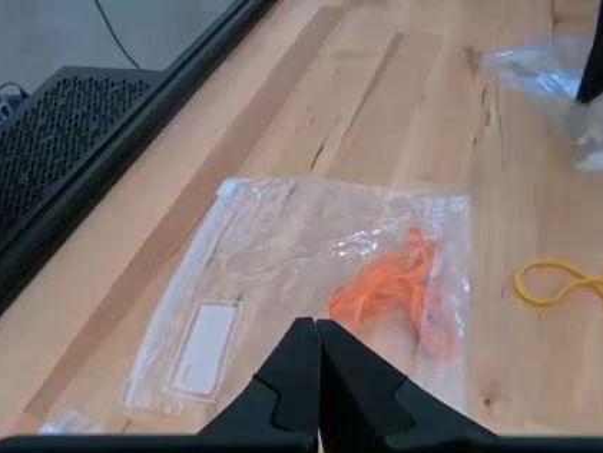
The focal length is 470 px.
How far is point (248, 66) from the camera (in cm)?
41.3
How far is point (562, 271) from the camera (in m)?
0.240
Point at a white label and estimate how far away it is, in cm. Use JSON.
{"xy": [201, 364], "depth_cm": 22.7}
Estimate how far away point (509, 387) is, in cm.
20.4
